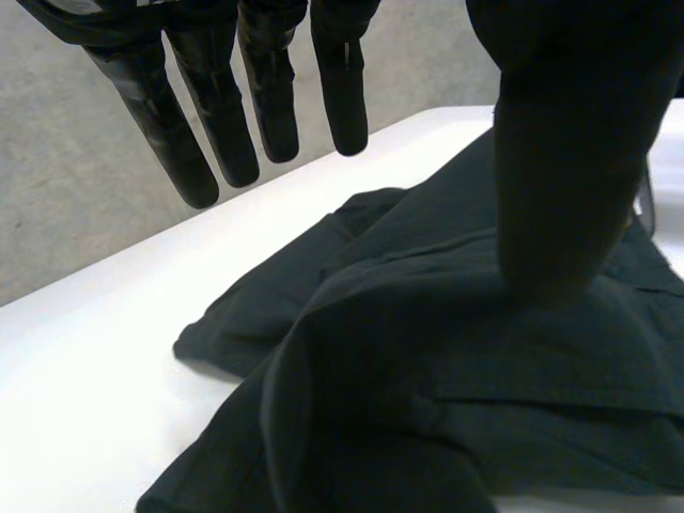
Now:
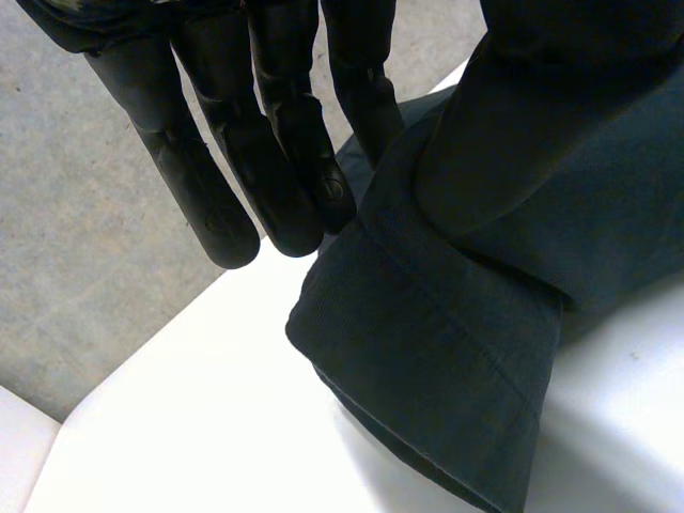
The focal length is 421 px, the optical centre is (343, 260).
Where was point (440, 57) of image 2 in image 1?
[321, 139]
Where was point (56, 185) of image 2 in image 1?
out of view
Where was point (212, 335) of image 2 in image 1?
[11, 353]
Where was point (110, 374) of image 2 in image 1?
out of view
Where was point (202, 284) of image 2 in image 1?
[18, 292]
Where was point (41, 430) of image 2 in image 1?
out of view
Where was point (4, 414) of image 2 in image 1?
out of view
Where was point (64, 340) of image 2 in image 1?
out of view
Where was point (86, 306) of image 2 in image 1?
out of view
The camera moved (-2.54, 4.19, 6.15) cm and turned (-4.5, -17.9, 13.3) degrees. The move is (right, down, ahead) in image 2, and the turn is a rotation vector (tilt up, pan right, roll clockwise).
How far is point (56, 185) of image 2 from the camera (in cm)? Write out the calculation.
In image 1: out of view, so can't triangulate
Estimated depth ≈ 59.5 cm
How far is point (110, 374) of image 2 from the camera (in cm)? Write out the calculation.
In image 1: out of view, so can't triangulate
Estimated depth ≈ 67.2 cm
